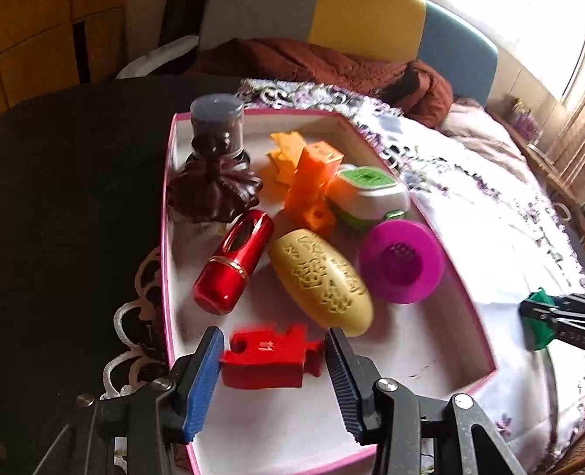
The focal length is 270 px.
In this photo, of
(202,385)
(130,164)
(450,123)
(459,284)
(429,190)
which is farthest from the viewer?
(450,123)

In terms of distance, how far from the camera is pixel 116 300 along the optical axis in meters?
0.144

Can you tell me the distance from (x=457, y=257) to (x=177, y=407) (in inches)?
10.22

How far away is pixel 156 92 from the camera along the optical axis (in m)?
0.338

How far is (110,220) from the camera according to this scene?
0.180 m

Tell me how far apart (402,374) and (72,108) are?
0.560m

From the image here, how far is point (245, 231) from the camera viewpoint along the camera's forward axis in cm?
16.5

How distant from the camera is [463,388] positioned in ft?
0.451

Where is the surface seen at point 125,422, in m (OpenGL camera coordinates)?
(-0.049, -0.054, -0.054)

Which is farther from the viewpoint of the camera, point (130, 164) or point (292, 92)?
point (292, 92)

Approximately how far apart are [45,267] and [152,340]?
118 mm

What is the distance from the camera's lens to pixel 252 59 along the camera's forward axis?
59.5 cm

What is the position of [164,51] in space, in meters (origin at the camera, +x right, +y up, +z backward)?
(-0.345, 0.543, -0.565)

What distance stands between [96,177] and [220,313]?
19.6 centimetres

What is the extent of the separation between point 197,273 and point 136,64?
0.649 m

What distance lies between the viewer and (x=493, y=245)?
0.870 ft

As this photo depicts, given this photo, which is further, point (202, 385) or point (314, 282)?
point (314, 282)

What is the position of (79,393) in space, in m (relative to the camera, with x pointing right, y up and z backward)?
(-0.125, -0.089, -0.100)

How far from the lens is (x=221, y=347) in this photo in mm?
109

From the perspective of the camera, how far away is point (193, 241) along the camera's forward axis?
0.178m

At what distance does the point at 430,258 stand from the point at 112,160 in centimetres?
29.8

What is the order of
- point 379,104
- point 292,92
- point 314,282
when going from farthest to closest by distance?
point 379,104
point 292,92
point 314,282
